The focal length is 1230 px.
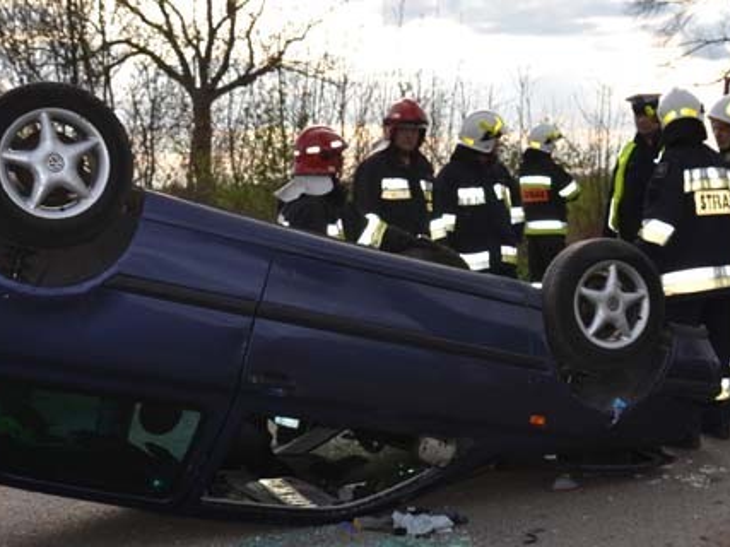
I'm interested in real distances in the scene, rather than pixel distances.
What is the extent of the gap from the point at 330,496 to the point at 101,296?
135 cm

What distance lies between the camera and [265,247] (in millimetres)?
4118

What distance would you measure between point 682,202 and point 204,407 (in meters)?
2.82

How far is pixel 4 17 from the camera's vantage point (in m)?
10.4

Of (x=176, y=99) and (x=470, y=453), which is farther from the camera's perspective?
(x=176, y=99)

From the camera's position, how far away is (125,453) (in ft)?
13.4

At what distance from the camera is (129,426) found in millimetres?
4031

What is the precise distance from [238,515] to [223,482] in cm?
22

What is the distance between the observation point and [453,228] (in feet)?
25.7

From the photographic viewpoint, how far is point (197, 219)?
4.05 metres

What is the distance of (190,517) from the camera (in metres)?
4.29

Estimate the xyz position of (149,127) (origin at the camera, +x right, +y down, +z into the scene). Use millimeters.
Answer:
(-2000, -1358, 11449)

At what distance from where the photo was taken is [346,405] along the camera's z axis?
13.9 ft

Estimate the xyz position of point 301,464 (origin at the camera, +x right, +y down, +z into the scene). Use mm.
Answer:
(-260, 784, 5054)

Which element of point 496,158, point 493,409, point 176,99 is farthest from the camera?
point 176,99

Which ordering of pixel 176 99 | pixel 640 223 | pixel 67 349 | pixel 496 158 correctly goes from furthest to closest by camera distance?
pixel 176 99
pixel 496 158
pixel 640 223
pixel 67 349

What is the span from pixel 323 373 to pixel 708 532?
1.59m

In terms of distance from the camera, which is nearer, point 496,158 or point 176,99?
point 496,158

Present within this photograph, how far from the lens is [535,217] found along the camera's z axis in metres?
9.97

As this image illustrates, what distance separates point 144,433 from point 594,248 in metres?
1.82

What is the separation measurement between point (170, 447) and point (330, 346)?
63 centimetres

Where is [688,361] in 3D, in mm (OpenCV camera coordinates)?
(1348, 367, 5091)

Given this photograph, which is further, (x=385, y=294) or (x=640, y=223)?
(x=640, y=223)
